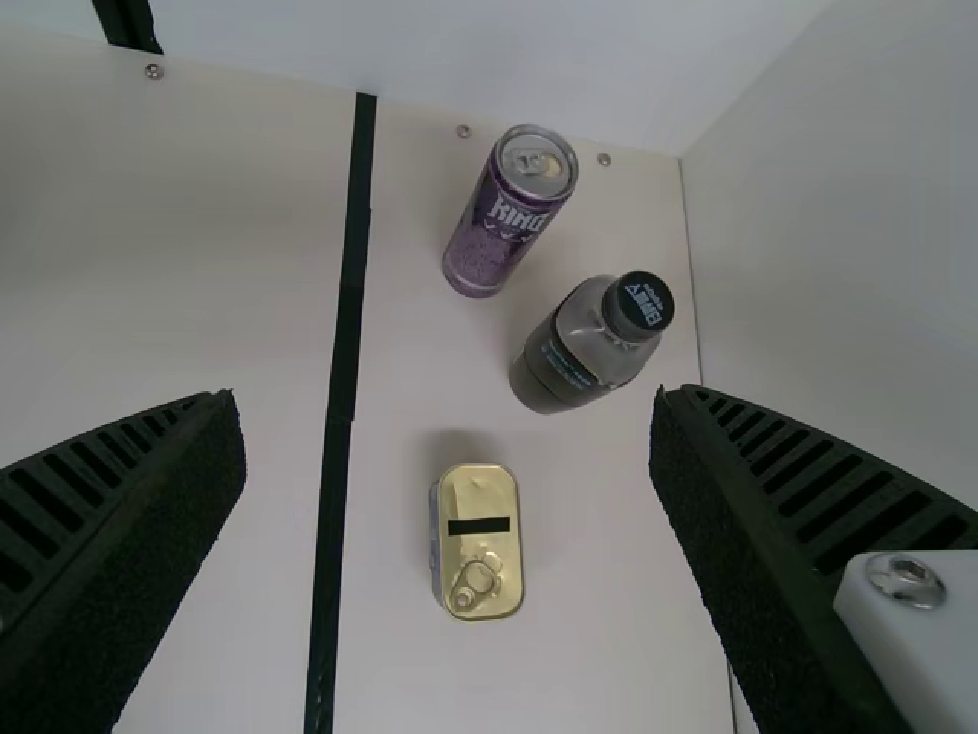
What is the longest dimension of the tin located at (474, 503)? I'd say 99 mm.
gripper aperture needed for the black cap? Something like 42 mm.
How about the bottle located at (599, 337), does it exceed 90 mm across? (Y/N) N
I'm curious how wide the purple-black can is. It measures about 50 mm.
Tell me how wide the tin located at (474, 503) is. Something like 59 mm.
